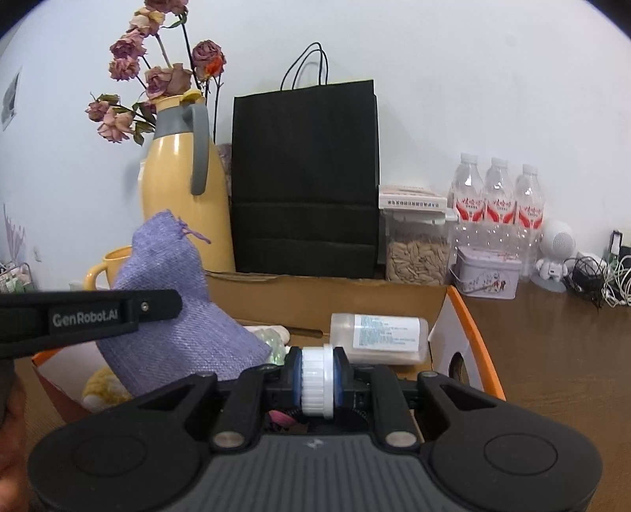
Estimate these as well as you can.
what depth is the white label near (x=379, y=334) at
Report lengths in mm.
Around 235 millimetres.
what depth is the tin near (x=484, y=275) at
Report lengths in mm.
Around 401 millimetres.
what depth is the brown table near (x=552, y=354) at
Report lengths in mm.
Around 261 millimetres.
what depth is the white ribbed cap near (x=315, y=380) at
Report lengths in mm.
Around 105 millimetres.
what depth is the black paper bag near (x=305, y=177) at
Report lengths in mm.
Around 452 millimetres.
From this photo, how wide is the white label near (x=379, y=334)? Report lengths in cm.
I'd say 2.8 centimetres.
